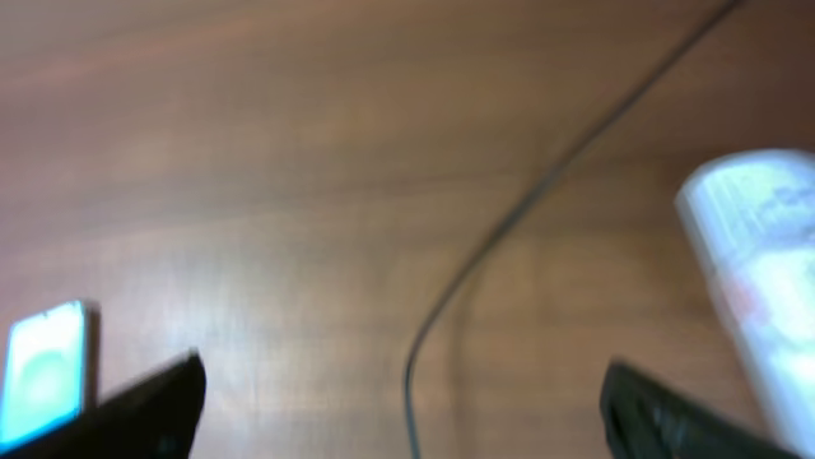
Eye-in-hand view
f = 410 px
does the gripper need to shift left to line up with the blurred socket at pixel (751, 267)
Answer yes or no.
no

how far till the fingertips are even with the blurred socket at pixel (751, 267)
94 mm

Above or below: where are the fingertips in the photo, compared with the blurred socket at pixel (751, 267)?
below

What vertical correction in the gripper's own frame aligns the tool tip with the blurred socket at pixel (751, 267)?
24 mm down

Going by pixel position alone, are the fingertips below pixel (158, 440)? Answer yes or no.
no

